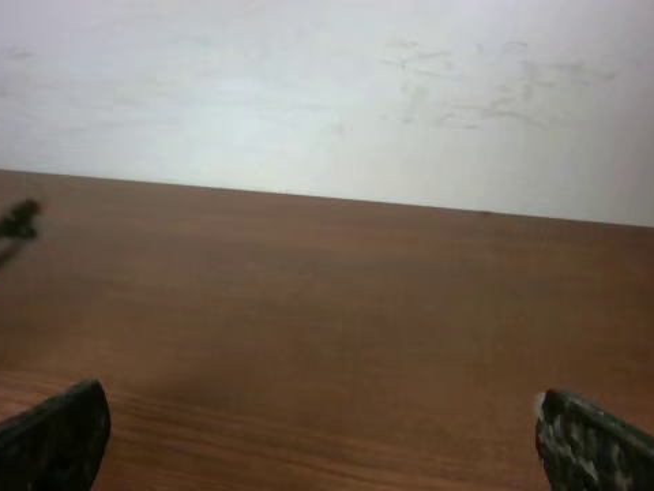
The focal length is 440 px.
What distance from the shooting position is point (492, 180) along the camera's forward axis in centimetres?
58.3

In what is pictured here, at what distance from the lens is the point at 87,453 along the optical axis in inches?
3.41

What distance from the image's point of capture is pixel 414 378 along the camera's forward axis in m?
0.334

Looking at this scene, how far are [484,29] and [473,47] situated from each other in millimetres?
21

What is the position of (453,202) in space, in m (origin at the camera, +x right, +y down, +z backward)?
(0.173, -0.059, -0.607)

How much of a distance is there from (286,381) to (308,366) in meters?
0.023

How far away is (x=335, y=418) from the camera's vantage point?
0.300m

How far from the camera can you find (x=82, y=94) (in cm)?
62.1

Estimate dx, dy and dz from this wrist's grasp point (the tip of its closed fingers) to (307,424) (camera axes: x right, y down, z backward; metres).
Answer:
(-0.013, 0.085, -0.199)

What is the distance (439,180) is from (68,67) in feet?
1.747

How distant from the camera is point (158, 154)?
25.44 inches

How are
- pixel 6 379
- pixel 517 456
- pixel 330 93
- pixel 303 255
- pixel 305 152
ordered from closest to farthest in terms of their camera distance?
pixel 517 456
pixel 6 379
pixel 303 255
pixel 330 93
pixel 305 152

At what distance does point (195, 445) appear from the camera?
0.279m

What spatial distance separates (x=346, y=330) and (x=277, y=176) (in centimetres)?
31.7

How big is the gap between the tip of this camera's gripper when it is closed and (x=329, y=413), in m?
0.223

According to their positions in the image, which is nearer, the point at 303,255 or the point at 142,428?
the point at 142,428

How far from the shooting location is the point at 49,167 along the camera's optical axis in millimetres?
686

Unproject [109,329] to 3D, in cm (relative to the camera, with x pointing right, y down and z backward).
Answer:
(-18.4, 7.1, -37.4)

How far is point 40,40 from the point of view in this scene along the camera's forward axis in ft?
1.950

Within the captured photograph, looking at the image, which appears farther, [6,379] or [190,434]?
[6,379]

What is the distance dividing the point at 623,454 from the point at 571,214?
593 millimetres

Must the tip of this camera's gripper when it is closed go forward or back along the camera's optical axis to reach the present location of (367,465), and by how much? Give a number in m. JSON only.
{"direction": "forward", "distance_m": 0.175}

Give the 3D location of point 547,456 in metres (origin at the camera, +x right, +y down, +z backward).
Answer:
(0.046, 0.044, -0.091)

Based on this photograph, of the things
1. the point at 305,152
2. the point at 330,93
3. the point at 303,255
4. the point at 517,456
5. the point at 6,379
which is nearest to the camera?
the point at 517,456

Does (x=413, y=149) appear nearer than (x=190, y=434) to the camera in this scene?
No

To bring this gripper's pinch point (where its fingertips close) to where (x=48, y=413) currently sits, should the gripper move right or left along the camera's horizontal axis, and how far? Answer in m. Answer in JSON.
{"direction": "left", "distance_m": 0.048}

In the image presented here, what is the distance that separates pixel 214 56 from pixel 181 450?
0.475 m
